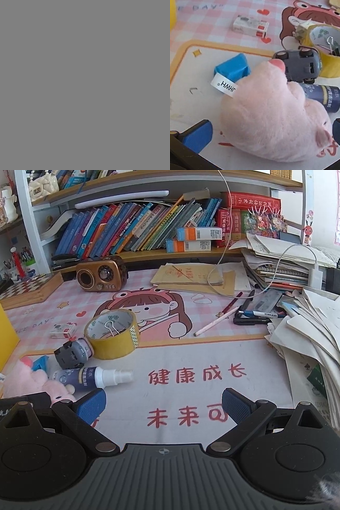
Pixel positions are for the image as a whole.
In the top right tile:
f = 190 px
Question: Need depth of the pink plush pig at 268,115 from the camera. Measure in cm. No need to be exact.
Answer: approx. 14 cm

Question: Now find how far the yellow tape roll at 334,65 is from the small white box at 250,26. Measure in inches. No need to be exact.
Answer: approx. 6 in

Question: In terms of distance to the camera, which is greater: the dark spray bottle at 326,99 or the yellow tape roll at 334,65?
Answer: the yellow tape roll

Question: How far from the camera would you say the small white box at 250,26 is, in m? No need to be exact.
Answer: approx. 0.29 m

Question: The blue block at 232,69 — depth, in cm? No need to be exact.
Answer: approx. 22 cm

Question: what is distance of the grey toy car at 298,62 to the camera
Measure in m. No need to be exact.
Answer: approx. 0.22 m

